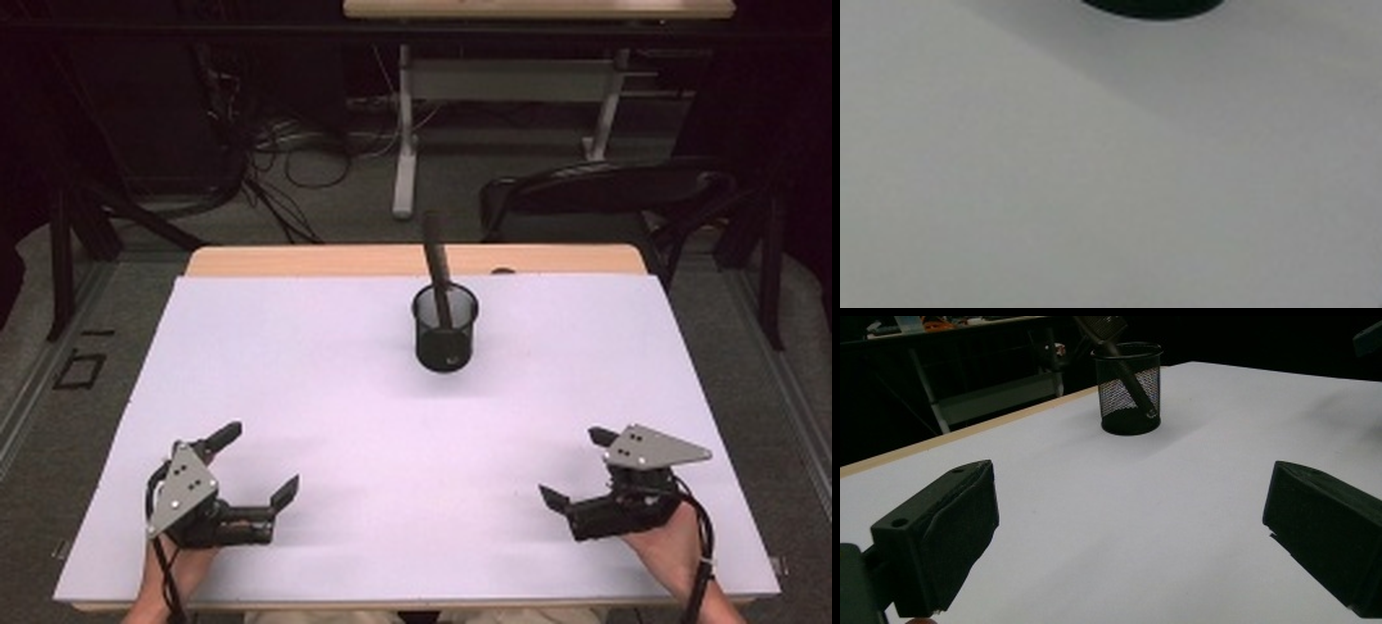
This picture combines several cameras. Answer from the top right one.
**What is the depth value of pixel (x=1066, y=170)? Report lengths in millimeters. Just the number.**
233

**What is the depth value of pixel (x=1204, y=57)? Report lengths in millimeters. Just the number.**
294

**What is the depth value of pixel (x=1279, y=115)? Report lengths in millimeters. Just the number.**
272

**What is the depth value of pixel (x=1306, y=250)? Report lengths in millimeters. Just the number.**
223

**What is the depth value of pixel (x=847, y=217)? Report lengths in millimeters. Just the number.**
202

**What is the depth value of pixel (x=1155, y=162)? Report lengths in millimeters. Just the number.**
243

